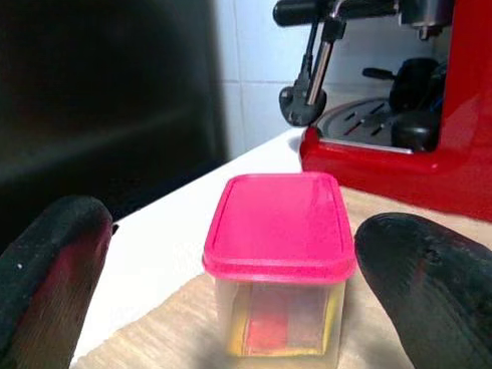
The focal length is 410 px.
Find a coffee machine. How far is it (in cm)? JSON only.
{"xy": [440, 144], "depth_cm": 28.7}
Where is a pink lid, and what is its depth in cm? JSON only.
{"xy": [279, 230], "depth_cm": 18.1}
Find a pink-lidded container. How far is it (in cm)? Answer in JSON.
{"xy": [279, 260], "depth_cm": 16.1}
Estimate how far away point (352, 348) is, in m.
0.192
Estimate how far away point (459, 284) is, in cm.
6.6
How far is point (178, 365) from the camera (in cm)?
19.7
